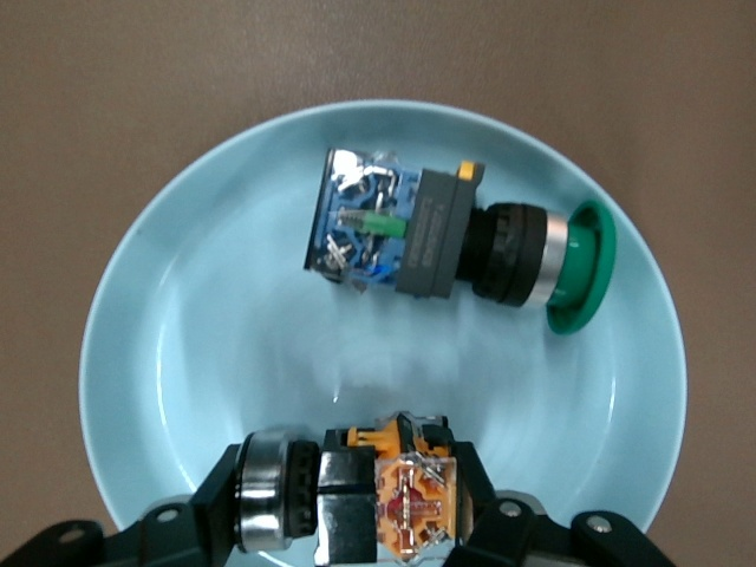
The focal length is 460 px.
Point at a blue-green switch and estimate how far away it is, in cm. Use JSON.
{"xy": [450, 236], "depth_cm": 11.8}
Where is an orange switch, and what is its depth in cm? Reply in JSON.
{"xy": [408, 502], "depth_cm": 13.1}
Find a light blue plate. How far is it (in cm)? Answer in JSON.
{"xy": [177, 354], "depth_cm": 15.5}
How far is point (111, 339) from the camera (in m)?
0.141
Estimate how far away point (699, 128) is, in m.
0.143
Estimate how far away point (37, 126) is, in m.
0.146
